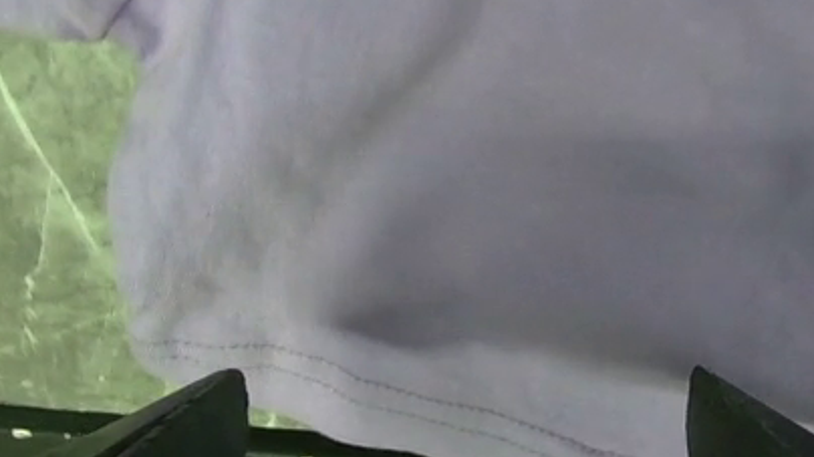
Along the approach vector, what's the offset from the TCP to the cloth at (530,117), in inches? 1.2 in
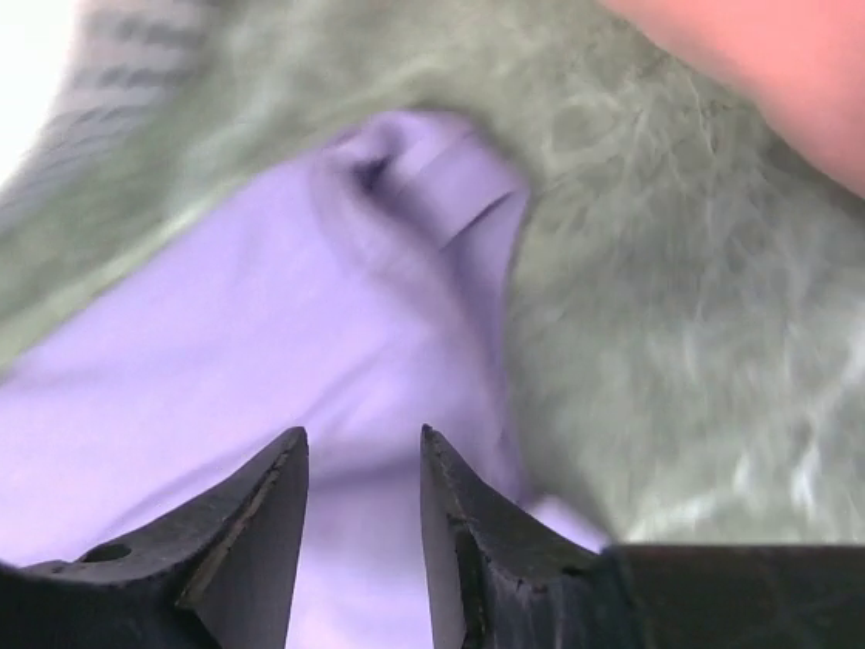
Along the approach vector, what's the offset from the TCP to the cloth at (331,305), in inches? 2.3 in
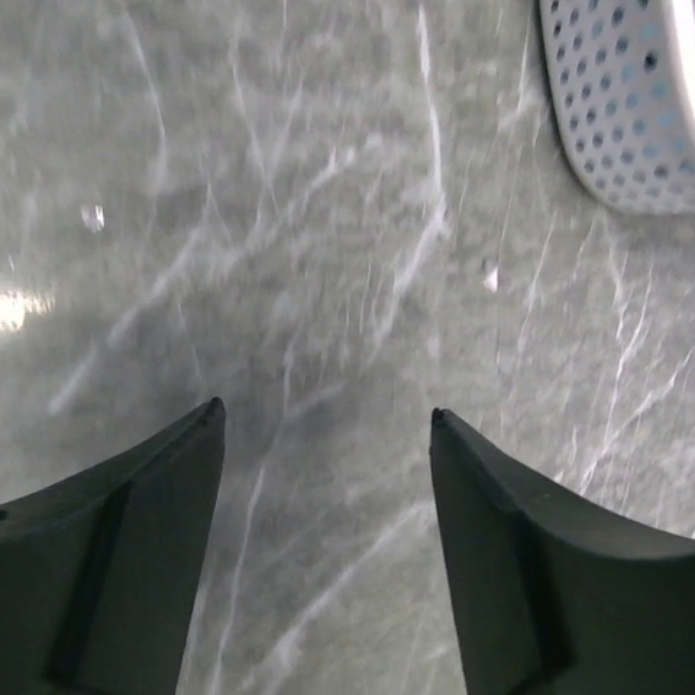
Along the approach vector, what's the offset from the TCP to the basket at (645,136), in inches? 5.7 in
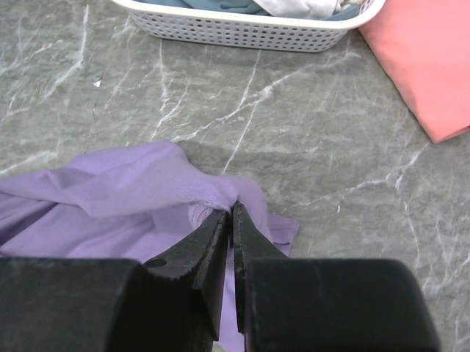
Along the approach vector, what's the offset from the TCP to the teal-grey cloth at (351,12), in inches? 12.3 in
